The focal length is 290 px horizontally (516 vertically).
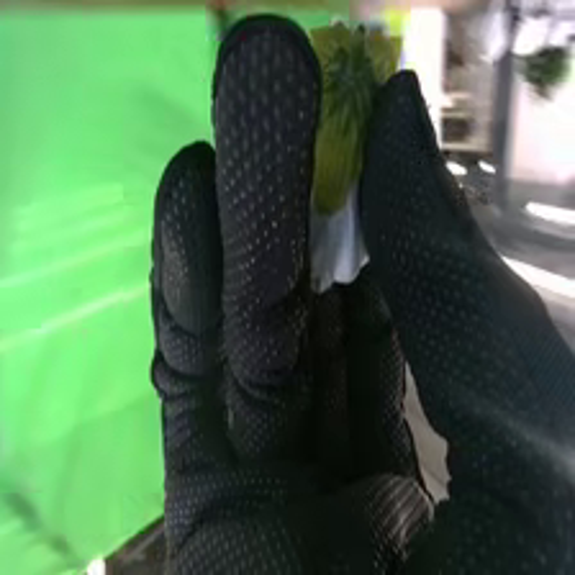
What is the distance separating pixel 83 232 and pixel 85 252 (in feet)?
0.129

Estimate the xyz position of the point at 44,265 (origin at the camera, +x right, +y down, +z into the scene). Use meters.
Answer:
(-0.775, -0.035, 0.907)

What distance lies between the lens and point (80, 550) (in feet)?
3.594

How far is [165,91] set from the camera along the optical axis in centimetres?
99.1

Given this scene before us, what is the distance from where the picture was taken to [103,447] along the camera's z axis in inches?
42.64

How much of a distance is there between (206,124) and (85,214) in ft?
1.425

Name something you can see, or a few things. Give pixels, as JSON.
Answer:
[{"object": "yellow-green flower", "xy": [337, 142]}, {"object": "yellow flower", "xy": [342, 121]}]

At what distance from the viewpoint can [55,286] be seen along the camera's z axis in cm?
92.8

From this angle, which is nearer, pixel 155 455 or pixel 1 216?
pixel 1 216

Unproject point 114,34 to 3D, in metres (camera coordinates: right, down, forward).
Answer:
(-0.548, -0.439, 0.894)

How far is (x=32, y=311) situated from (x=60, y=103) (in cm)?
37.9

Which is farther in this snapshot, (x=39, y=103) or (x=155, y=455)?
(x=155, y=455)

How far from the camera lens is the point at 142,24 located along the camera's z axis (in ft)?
3.034

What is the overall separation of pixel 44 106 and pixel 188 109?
41.1 centimetres

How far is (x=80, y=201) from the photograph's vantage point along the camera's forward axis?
3.033 ft

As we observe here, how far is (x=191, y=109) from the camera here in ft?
3.424

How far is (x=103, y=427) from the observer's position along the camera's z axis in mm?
1072
